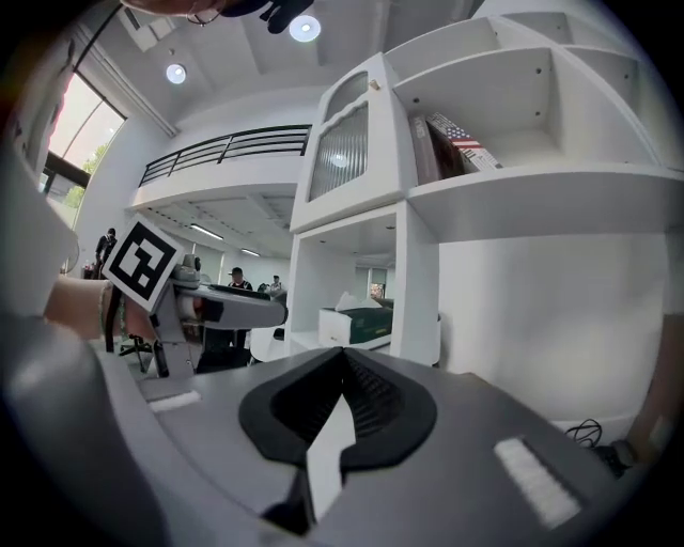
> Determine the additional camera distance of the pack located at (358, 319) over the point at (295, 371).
7.3 inches
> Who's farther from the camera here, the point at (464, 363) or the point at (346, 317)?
the point at (464, 363)
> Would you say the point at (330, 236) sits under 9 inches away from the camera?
no
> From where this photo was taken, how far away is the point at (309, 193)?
14.7 inches
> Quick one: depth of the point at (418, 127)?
10.5 inches
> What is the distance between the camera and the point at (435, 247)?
12.7 inches
